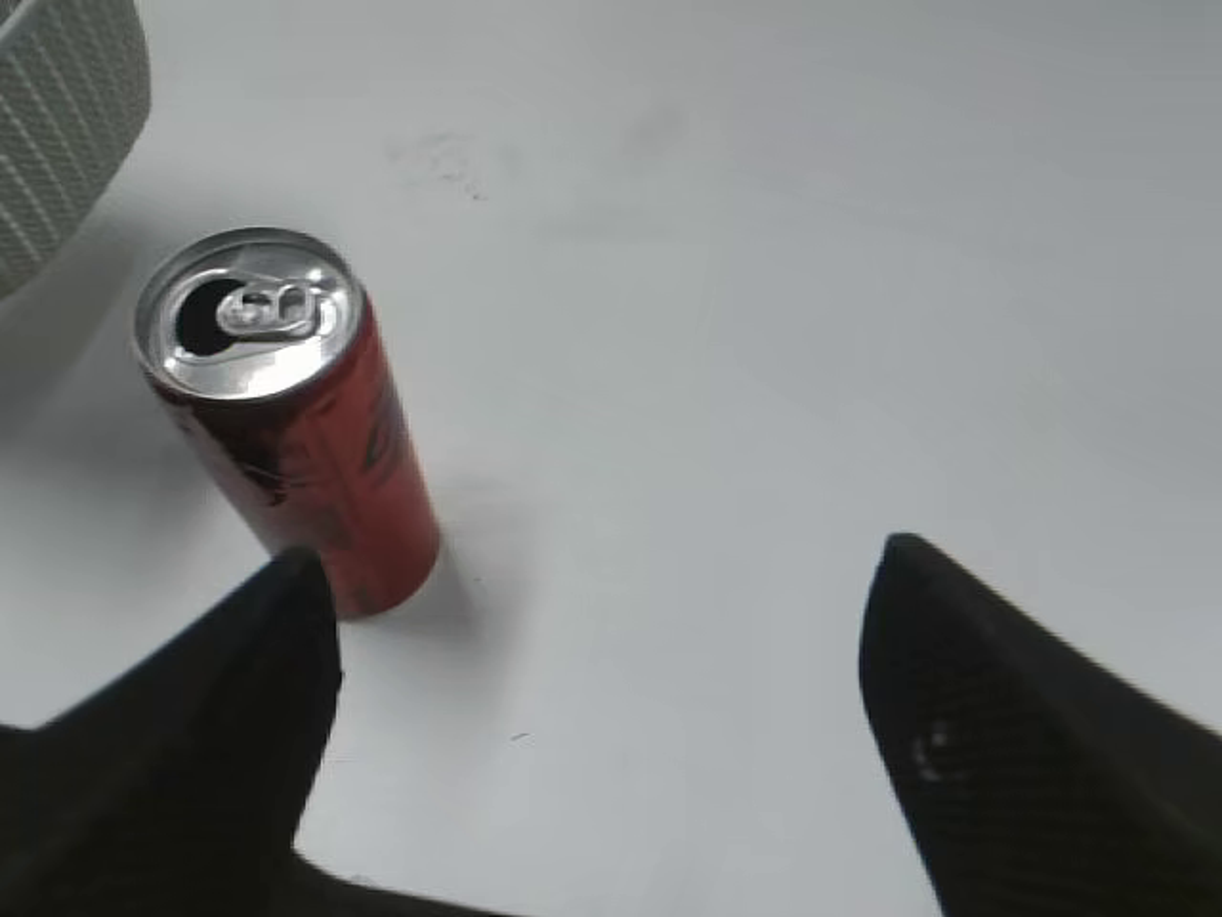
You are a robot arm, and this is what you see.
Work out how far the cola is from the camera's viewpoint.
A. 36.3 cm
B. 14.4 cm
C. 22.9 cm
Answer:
C. 22.9 cm
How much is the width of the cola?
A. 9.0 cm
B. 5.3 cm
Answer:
B. 5.3 cm
